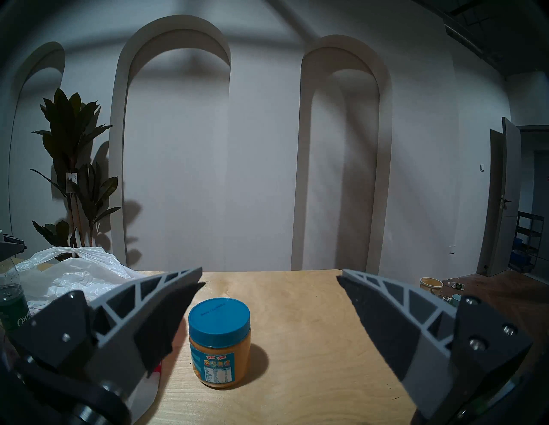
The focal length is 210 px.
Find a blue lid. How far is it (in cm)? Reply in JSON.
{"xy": [218, 320], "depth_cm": 23.1}
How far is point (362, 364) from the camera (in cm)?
26.7
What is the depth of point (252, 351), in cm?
29.3
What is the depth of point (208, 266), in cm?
167.6
